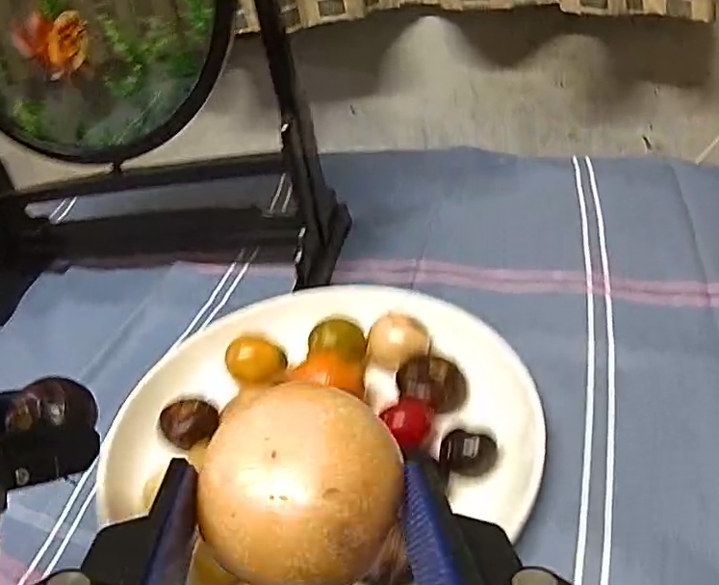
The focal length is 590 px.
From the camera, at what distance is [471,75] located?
100.7 cm

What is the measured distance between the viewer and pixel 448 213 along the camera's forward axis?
51.5cm

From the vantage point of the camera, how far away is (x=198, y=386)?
388 millimetres

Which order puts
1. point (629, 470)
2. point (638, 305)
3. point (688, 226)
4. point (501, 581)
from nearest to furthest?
point (501, 581) < point (629, 470) < point (638, 305) < point (688, 226)

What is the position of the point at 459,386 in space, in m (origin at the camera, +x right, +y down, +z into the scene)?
(0.060, 0.056, 0.349)

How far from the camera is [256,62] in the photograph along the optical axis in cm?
108.0

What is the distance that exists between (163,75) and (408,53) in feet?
2.256

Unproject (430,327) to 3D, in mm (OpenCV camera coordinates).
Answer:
(47, 22, 387)

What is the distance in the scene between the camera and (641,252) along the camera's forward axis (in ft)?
1.379

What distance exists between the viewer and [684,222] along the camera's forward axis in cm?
44.2

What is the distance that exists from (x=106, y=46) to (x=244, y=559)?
43.3cm

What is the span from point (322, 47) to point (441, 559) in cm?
107.8

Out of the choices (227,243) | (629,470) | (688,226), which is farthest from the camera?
(227,243)

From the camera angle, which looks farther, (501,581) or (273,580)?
(273,580)

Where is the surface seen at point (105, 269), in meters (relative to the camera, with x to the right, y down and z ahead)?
(-0.257, -0.026, 0.563)

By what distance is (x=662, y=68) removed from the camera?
0.879 meters

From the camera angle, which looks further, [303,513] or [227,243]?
[227,243]

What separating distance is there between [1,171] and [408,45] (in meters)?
0.733

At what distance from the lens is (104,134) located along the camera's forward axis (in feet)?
1.522

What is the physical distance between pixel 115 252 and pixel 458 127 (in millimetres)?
741

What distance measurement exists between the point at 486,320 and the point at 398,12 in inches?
29.93

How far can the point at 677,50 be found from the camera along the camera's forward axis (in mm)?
849

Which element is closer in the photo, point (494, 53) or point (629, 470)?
point (629, 470)
